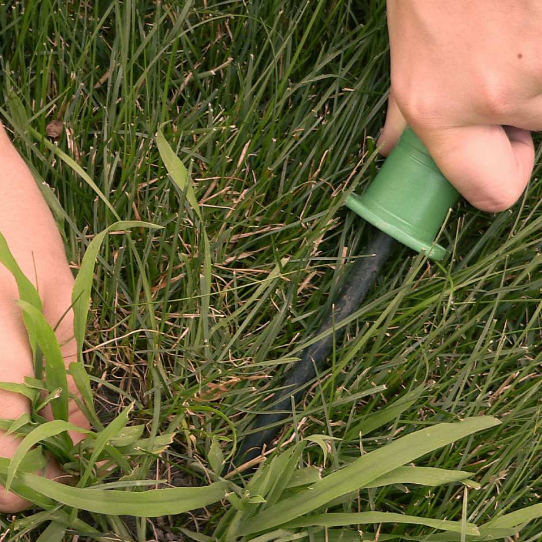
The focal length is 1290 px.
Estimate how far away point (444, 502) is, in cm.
49.2
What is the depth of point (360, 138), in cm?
54.7
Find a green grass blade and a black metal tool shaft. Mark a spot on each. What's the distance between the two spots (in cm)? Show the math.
Green grass blade: at (365, 471), depth ≈ 45.4 cm
Black metal tool shaft: at (318, 347), depth ≈ 50.9 cm
Gap across the image ≈ 4.3 cm
Depth gap = 50.9 − 45.4 = 5.5 cm
Straight-line distance = √(gap across the image² + depth gap²) = √(4.3² + 5.5²) = 7.0 cm
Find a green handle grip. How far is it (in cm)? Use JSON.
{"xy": [408, 197], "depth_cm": 50.6}
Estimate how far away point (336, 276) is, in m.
0.518
